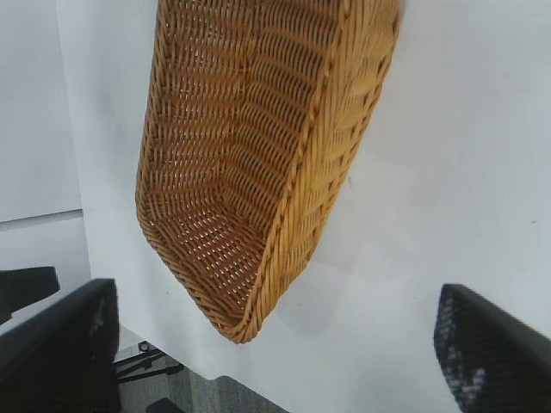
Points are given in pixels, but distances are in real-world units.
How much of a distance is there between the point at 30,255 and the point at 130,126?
421 millimetres

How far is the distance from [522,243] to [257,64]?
241 millimetres

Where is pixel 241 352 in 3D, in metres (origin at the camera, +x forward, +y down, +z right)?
(0.483, 0.170, -0.030)

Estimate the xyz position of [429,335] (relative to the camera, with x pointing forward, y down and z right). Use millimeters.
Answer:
(302, 95, 111)

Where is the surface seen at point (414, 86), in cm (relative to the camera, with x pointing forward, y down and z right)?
(27.6, -7.0, 9.2)

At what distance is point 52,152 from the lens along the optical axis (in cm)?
85.3

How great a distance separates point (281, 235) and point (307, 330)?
0.169 metres

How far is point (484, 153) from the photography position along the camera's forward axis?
253mm

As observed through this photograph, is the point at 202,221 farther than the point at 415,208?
Yes

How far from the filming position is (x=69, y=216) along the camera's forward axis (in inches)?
35.89

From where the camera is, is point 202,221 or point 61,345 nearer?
point 61,345

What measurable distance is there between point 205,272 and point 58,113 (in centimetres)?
62.3

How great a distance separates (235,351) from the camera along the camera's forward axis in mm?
492

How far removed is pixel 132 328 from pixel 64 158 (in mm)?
365

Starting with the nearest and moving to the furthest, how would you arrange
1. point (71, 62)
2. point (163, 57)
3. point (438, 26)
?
1. point (438, 26)
2. point (163, 57)
3. point (71, 62)

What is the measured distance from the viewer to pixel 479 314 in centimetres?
9.8

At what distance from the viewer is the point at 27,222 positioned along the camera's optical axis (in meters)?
0.867

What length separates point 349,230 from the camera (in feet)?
1.100

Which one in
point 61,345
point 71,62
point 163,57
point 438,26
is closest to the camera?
point 61,345

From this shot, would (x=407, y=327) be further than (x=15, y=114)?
No

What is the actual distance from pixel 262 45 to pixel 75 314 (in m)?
0.310

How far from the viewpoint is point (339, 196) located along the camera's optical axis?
337 millimetres

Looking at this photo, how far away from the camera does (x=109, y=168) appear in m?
0.709
